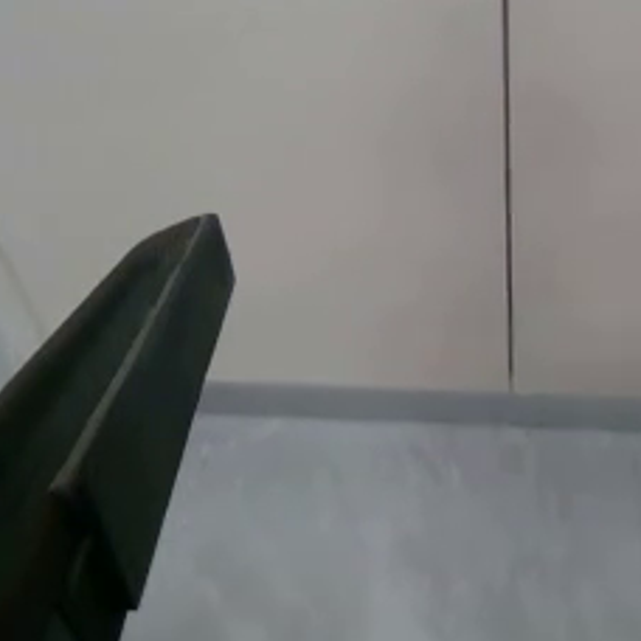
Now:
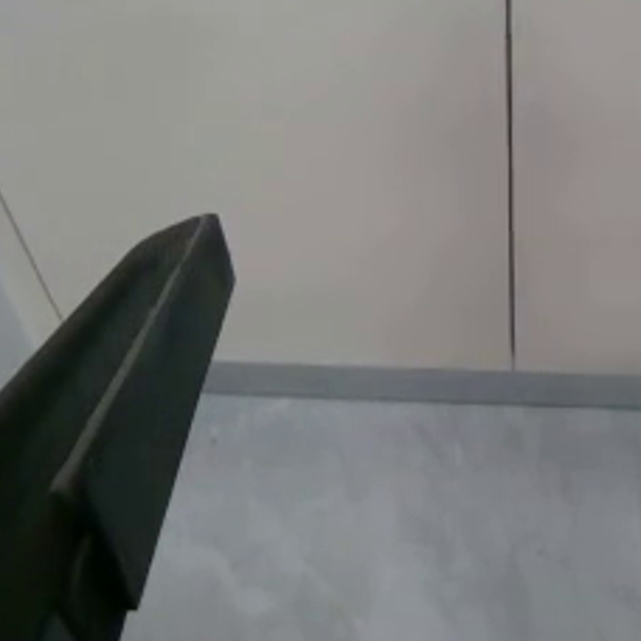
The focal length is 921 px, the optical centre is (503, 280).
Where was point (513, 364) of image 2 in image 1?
[510, 384]
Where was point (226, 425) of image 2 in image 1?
[217, 445]
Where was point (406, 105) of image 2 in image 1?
[399, 124]
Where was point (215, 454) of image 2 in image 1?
[206, 475]
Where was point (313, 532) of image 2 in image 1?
[306, 557]
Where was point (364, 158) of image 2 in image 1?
[356, 178]
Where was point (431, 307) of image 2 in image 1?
[426, 328]
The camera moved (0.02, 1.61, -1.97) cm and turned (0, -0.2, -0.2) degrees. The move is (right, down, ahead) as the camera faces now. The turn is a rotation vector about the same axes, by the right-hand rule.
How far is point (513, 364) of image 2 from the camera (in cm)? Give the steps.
Same point in image 1: (510, 384)
Lens distortion: small
Corrected for the turn = (510, 384) rotated by (0, 0.2, 0.2) degrees = (513, 384)
Disparity in y = 384 - 364 = 20 px
Pixels from centre = 384 - 280 = 104 px
Depth = (focal length · move down - pixels from centre · move ahead) / disparity = (921 · 1.61 - 104 · (-1.97)) / 20 = (1482.81 - (-204.88)) / 20 = 1687.69 / 20 = 84.4 cm
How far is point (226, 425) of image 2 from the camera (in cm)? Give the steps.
Same point in image 1: (217, 445)
Lens distortion: small
Corrected for the turn = (217, 445) rotated by (0, 0.2, 0.2) degrees = (220, 444)
Disparity in y = 444 - 425 = 19 px
Pixels from centre = 444 - 280 = 164 px
Depth = (focal length · move down - pixels from centre · move ahead) / disparity = (921 · 1.61 - 164 · (-1.97)) / 19 = (1482.81 - (-323.08)) / 19 = 1805.89 / 19 = 95.0 cm
